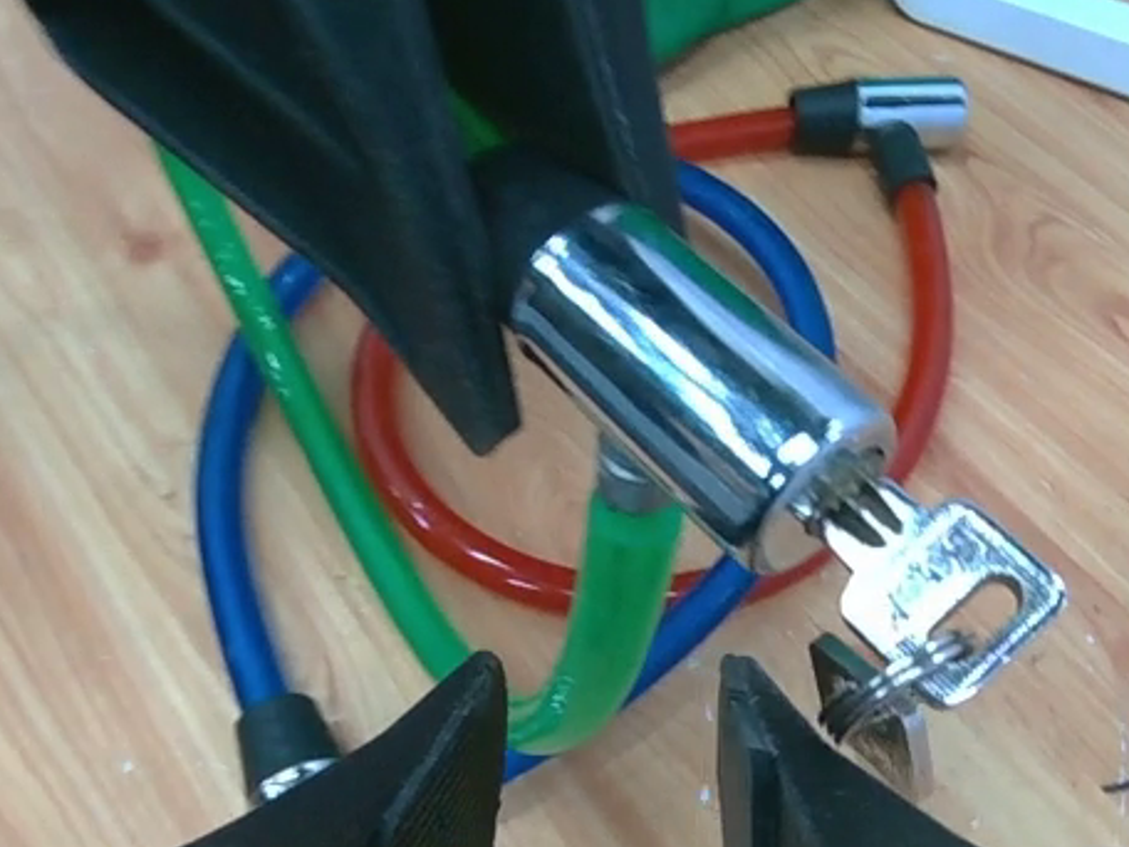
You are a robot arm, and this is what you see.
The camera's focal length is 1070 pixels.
Query: To grasp the cylinder located at (734, 414), what opening width is needed?
Result: 2.1 centimeters.
Query: How far from the camera would you say the cylinder located at (734, 414) is?
Result: 10.3 centimeters.
